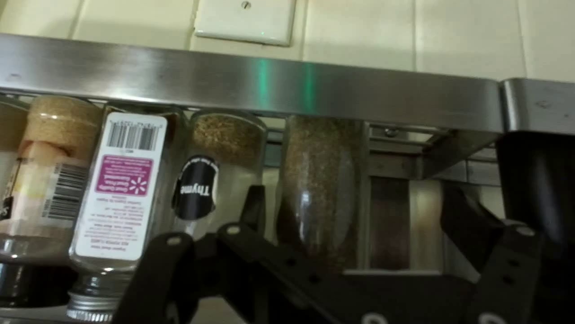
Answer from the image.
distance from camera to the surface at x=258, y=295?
It's 9.7 cm away.

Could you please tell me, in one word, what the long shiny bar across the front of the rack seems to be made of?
Metal

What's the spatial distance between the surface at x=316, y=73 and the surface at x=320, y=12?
I get 13.3 cm.

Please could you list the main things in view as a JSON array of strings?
["spice jars", "metal rack", "tiled wall", "wall plate", "black container", "black gripper"]

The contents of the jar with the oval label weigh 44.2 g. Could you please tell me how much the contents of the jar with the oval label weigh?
44.2 g

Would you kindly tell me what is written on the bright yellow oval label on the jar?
The oval label is black rather than yellow, and it reads "Thyme".

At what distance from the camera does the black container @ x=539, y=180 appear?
Depth: 14.3 cm.

